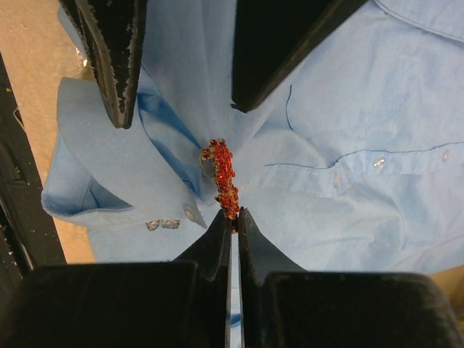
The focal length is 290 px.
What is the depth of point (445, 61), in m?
0.254
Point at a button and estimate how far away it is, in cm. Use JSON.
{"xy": [379, 163], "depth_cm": 29.6}
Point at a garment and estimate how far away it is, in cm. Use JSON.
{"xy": [349, 159], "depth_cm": 28.4}
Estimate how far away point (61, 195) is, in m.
0.237
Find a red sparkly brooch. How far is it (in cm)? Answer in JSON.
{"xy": [216, 152], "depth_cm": 11.9}
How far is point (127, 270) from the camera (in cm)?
3.4
